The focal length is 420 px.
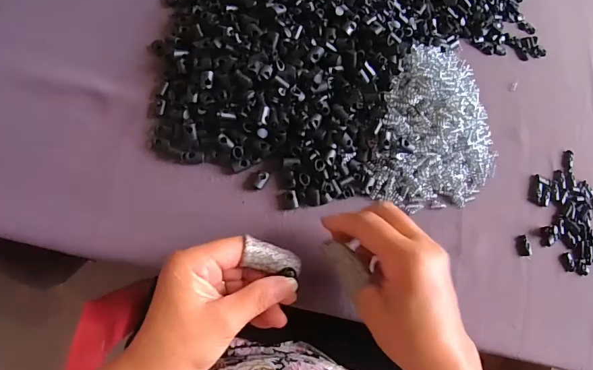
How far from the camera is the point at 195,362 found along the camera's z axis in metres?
0.235

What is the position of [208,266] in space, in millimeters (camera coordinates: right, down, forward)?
(-56, 52, 259)

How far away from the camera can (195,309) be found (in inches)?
9.48

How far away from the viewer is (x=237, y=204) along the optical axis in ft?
1.097

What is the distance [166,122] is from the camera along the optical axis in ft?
1.095

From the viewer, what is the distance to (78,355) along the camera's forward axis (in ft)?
1.034

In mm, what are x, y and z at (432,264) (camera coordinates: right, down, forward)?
(87, 46, 250)

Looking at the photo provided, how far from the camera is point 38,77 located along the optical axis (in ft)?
1.070

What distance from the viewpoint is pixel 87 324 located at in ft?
1.087

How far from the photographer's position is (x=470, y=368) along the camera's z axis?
0.842 ft

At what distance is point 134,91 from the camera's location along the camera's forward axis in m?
0.338
